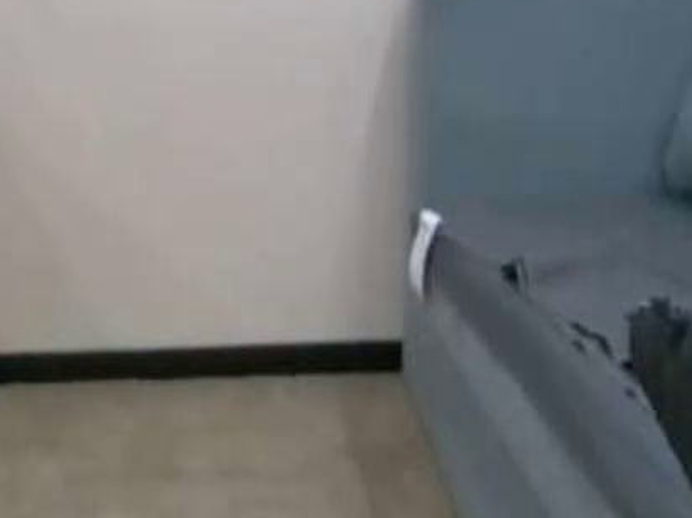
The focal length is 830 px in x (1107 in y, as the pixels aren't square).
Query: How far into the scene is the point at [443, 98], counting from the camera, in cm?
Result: Roughly 140.0 cm from the viewpoint.
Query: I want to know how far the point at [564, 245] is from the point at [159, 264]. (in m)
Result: The distance is about 0.782 m.
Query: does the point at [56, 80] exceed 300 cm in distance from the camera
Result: No
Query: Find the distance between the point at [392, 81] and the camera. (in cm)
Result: It's 154.3 cm away.
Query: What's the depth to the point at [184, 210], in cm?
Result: Looks like 152.2 cm.
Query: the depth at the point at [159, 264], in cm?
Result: 152.9 cm from the camera.
